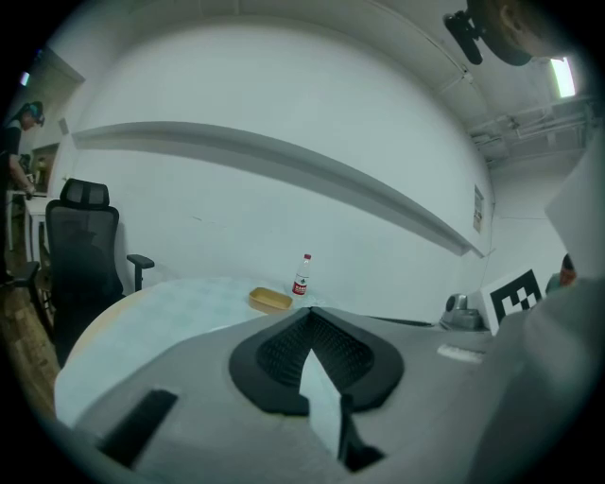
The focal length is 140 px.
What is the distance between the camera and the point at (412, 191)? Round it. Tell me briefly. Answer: Its depth is about 33 in.
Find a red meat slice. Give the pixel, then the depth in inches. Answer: I don't see any red meat slice in this image.
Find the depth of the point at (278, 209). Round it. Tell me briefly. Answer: The point at (278, 209) sits about 33 in away.
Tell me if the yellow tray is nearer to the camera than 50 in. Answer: yep
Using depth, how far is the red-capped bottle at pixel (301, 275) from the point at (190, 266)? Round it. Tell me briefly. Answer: Around 28 in, point to point.
